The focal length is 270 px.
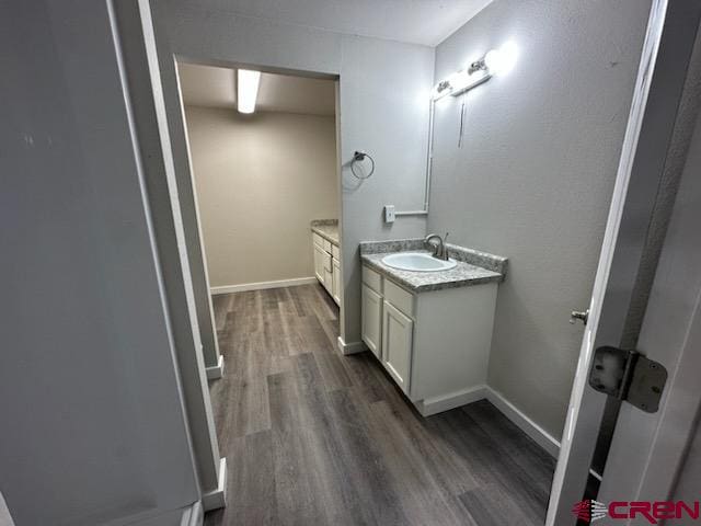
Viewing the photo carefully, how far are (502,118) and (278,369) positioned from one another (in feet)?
7.23

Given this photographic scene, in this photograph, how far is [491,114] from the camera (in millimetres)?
1555

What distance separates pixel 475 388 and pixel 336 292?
1.68m

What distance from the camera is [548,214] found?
131cm

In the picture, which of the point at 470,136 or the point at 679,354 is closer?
the point at 679,354

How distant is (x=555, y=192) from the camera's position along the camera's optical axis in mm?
1271

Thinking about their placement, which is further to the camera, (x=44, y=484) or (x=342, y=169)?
(x=342, y=169)

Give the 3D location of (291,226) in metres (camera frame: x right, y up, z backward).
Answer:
(-0.82, 0.52, -3.85)

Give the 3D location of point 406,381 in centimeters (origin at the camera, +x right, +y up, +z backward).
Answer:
(33, -70, -161)

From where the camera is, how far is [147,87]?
2.54 ft

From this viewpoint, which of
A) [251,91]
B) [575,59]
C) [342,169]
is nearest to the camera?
[575,59]

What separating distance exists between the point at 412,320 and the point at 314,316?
1711 mm

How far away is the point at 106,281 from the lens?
76cm

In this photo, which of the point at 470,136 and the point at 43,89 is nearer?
the point at 43,89

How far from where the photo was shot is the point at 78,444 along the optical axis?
84cm

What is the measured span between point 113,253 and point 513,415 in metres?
2.01

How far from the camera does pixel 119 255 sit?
758 mm

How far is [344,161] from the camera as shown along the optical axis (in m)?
1.93

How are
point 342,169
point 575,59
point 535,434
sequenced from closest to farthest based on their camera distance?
point 575,59, point 535,434, point 342,169

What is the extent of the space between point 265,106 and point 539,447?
3908 mm

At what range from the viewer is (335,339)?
2.54 m

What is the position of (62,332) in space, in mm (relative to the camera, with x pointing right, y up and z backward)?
(-796, -193, -758)

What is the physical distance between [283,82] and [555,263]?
2.57 m
